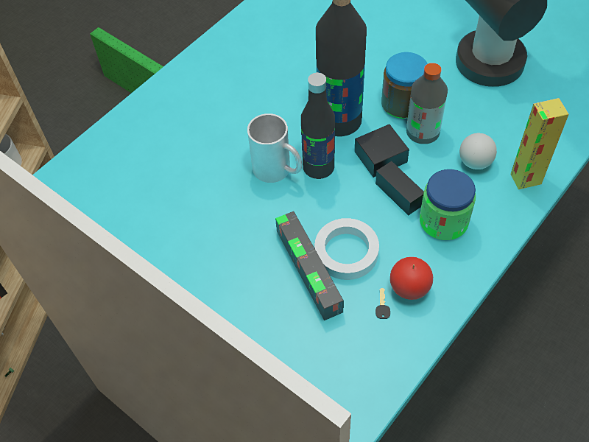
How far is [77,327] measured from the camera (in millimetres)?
1575

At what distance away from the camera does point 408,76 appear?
4.633ft

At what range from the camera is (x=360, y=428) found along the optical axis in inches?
45.49

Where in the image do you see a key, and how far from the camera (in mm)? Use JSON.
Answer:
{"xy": [382, 307], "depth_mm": 1264}

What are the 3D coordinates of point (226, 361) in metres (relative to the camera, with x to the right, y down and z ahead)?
(-0.085, 0.174, 0.946)

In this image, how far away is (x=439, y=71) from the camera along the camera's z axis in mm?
1332

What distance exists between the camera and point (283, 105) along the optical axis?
5.000ft

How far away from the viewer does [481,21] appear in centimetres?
145.9

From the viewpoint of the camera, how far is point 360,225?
1330mm

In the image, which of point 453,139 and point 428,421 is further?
point 428,421

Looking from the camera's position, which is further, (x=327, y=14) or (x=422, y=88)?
(x=422, y=88)

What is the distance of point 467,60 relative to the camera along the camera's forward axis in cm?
152.5

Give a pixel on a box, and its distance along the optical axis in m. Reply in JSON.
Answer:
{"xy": [381, 149], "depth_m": 1.402}

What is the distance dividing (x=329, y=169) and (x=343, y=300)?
28.7 cm

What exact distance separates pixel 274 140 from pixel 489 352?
3.532 feet

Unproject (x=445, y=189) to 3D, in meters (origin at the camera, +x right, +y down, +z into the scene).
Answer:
(0.252, -0.052, 1.270)

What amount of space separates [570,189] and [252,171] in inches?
55.33

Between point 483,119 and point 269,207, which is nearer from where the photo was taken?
point 269,207

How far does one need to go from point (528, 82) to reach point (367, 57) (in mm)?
329
